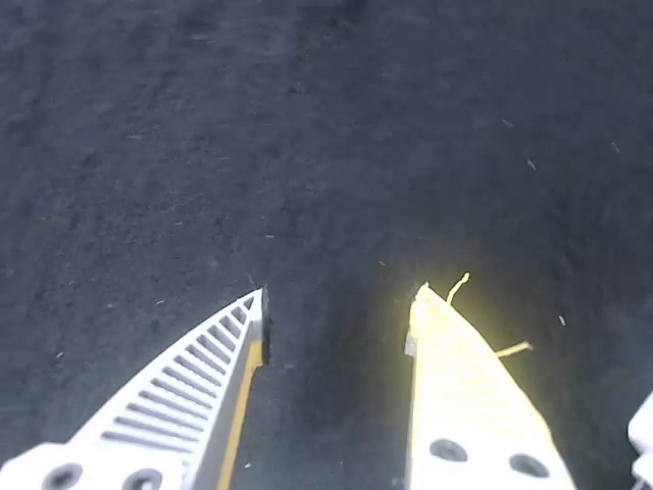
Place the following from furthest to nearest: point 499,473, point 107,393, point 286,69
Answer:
point 286,69 > point 107,393 > point 499,473

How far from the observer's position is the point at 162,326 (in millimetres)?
157

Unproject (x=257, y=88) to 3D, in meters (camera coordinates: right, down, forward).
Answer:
(-0.021, -0.055, 0.172)

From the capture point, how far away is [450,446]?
78 millimetres

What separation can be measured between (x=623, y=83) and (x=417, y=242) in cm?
10.2

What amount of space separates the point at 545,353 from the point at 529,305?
17 millimetres

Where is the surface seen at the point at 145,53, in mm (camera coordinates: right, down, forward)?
(-62, -68, 173)

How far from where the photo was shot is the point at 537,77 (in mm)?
176

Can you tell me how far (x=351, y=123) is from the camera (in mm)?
171

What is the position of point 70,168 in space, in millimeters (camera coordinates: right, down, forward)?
(-86, -25, 165)

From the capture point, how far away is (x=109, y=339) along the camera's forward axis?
0.156m

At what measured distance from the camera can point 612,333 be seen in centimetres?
16.2

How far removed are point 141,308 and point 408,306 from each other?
0.299 ft

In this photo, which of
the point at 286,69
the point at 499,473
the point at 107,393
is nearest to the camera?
the point at 499,473

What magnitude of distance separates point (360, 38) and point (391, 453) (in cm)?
14.8

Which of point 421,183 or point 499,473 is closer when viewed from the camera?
point 499,473

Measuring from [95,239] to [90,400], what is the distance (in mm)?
54

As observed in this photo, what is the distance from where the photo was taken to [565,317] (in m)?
0.162

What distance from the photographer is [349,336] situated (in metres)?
0.158

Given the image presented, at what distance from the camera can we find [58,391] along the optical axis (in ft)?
0.501

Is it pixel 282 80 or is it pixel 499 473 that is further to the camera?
pixel 282 80
